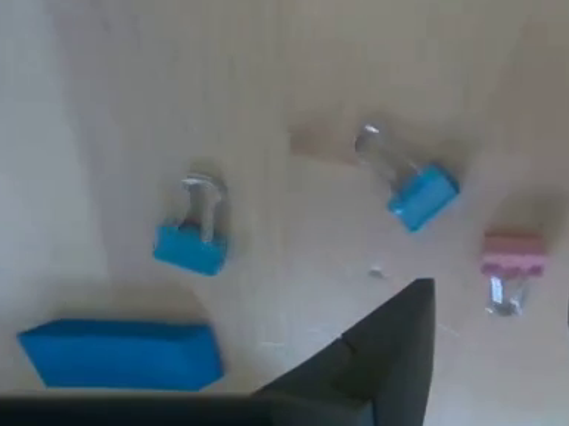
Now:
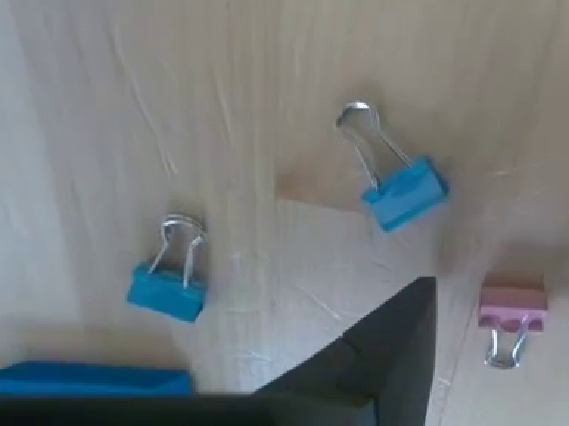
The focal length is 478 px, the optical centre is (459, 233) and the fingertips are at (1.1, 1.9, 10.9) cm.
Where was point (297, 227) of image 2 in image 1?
[310, 187]
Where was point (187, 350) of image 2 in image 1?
[209, 304]
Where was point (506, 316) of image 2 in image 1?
[506, 264]
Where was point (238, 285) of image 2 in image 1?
[256, 242]
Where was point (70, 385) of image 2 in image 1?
[101, 338]
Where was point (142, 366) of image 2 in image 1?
[166, 321]
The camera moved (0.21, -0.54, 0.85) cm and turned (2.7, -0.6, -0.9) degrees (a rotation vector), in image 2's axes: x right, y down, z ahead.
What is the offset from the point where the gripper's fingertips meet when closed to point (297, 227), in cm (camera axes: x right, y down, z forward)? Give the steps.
Match in image 1: (310, 187)
Lens distortion: small
Without the rotation = (310, 187) rotated by (-2.7, 0.6, 0.9) degrees = (317, 207)
Shift in x = 317 - 297 = 20 px
Pixels from centre = 317 - 459 = -142 px
Depth = (focal length · move right - pixels from centre · move ahead) / shift = (478 · 0.21 - (-142) · 0.85) / 20 = (100.38 - (-120.7)) / 20 = 221.08 / 20 = 11.1 cm
Right of the camera = (x - centre x) · depth / focal length = (297 - 459) · 11.1 / 478 = -3.8 cm
Down from the camera = (y - centre y) · depth / focal length = (227 - 233) · 11.1 / 478 = -0.1 cm
From the fingertips = (right, down, depth) - fingertips = (-3.8, -0.1, 11.1) - (1.1, 1.9, 10.9) = (-4.9, -2.0, 0.2) cm
Between the fingers? maybe
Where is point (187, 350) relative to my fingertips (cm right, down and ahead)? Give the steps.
Match in image 1: (209, 304)
Lens distortion: small
Without the rotation = (209, 304) rotated by (-2.7, 0.6, 0.9) degrees = (212, 323)
Shift in y = 323 - 350 = -27 px
Pixels from centre = 323 - 233 = 90 px
Depth = (focal length · move down - pixels from centre · move ahead) / shift = (478 · (-0.54) - 90 · 0.85) / (-27) = (-258.12 - 76.5) / (-27) = -334.62 / (-27) = 12.4 cm
Right of the camera = (x - centre x) · depth / focal length = (187 - 459) · 12.4 / 478 = -7.1 cm
Down from the camera = (y - centre y) · depth / focal length = (350 - 233) · 12.4 / 478 = 3.0 cm
From the fingertips = (right, down, depth) - fingertips = (-7.1, 3.0, 12.4) - (1.1, 1.9, 10.9) = (-8.2, 1.1, 1.5) cm
Between the fingers? no
